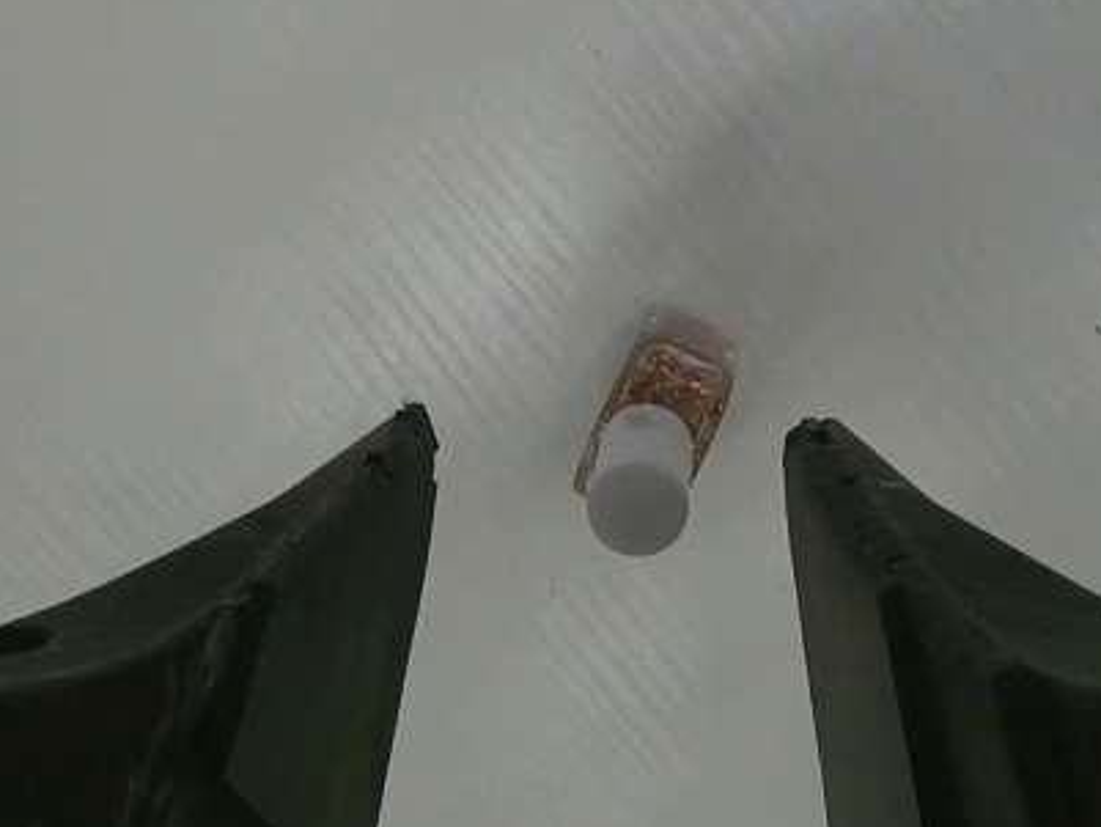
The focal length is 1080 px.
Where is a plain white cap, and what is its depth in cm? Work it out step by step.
Location: (641, 482)
Edges: (593, 474), (688, 485)
Apparent size = √((688 - 593)² + (485 - 474)²) = 96 px
Real size ≈ 1.5 cm
Distance from the camera = focal length × real size / apparent size = 1080 × 1.5 / 96 = 16.9 cm
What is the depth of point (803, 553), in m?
0.136
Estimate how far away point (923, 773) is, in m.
0.081
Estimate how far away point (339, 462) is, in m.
0.122
